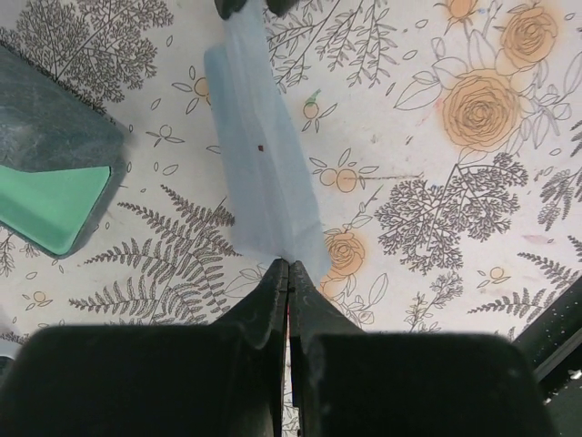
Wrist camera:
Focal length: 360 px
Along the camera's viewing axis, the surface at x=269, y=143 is 155 mm out.
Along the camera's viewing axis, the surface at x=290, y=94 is 187 mm out.
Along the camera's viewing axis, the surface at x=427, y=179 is 193 mm out.
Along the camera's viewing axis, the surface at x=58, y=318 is 220 mm out.
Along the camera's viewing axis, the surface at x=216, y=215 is 202 mm out.
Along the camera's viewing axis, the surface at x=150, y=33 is 183 mm out.
